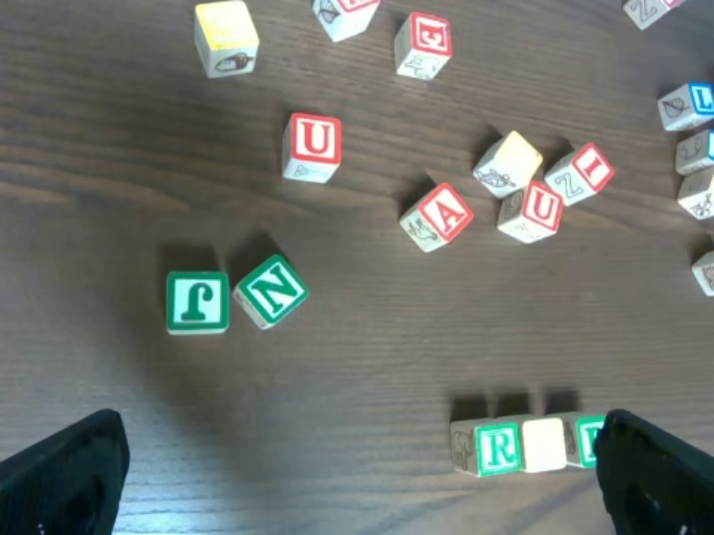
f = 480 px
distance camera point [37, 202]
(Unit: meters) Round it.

0.26 meters.

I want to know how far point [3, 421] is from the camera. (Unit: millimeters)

234 millimeters.

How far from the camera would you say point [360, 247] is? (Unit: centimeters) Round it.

31 centimeters.

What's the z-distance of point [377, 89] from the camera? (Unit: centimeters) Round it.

34 centimeters.

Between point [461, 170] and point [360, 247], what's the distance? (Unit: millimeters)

101 millimeters.

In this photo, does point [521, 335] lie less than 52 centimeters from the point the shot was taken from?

Yep.

